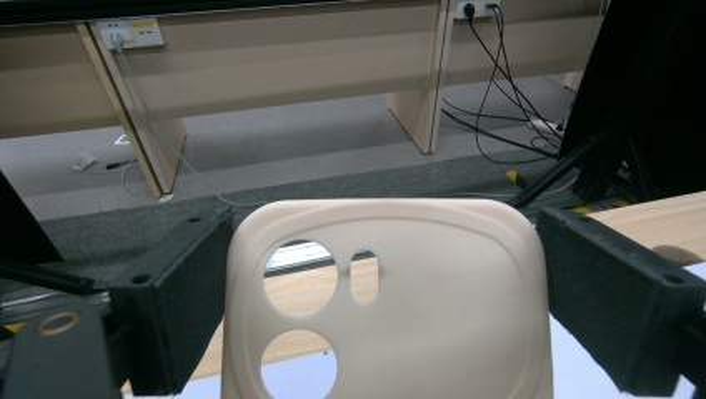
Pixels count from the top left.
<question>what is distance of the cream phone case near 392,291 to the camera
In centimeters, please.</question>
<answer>9.0 cm.</answer>
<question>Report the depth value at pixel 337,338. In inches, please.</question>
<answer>3.6 in.</answer>
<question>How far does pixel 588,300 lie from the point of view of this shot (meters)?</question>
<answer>0.079 m.</answer>
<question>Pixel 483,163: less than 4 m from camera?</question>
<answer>Yes.</answer>
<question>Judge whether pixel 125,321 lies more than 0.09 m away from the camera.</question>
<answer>No.</answer>
